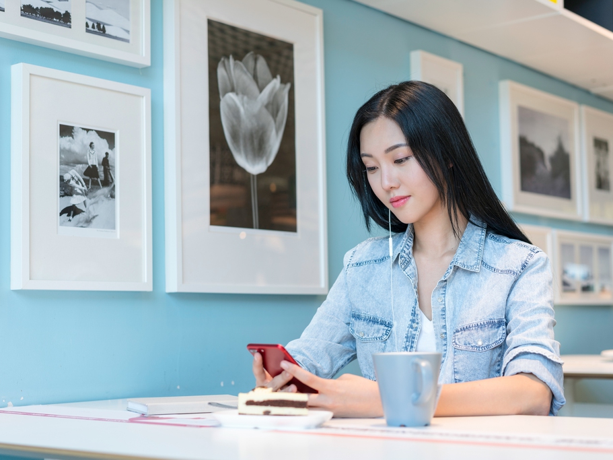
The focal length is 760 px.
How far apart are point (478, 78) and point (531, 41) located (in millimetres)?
216

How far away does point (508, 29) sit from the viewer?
2515mm

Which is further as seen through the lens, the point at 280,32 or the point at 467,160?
the point at 280,32

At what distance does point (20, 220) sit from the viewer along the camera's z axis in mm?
1423

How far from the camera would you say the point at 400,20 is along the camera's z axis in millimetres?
2433

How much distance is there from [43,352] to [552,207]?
214 centimetres

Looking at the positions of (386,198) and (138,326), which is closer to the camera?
(386,198)

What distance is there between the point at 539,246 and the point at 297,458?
233 centimetres

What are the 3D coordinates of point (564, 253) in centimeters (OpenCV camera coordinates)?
(103, 9, 303)

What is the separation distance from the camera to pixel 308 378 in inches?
39.4

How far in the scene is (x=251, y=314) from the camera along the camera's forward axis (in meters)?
1.90

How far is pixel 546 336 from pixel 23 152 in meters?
1.00

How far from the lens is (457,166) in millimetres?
1344

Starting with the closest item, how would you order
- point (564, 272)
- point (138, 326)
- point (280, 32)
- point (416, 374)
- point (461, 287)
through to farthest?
point (416, 374), point (461, 287), point (138, 326), point (280, 32), point (564, 272)

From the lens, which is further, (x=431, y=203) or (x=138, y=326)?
(x=138, y=326)

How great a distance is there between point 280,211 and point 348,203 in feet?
1.08

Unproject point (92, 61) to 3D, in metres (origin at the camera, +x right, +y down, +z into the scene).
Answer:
(-0.46, -0.36, 1.61)

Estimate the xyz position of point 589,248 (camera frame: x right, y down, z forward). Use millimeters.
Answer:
(1182, 76, 3172)

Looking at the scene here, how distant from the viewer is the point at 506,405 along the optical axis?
1.09 meters

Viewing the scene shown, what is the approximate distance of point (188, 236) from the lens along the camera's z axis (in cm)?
172

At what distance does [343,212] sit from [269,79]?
0.47 m

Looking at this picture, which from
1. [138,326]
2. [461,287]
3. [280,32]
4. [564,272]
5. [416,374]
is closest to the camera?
[416,374]

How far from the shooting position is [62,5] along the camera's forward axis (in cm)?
154
